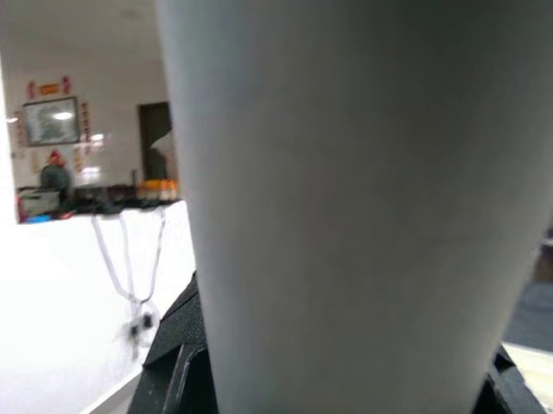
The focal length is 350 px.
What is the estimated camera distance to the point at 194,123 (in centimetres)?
5.3

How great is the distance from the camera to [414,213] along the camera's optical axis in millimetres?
48

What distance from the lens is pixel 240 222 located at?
2.09 inches

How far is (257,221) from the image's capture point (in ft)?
0.170

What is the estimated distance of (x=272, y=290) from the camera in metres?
0.054

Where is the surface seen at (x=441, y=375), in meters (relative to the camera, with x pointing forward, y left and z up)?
(0.058, -0.027, -0.028)

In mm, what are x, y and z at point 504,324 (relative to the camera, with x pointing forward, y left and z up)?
(61, -40, -21)

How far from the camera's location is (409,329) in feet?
0.174

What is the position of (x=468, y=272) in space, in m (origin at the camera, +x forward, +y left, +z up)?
(0.051, -0.028, -0.010)

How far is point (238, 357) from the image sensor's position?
6.1 cm

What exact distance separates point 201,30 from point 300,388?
5.9 centimetres

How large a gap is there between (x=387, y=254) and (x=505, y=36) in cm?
3.3

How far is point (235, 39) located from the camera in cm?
4.8

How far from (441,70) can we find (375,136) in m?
0.012

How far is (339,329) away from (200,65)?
0.045m

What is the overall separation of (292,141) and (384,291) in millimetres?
26

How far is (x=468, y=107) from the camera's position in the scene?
1.81 inches
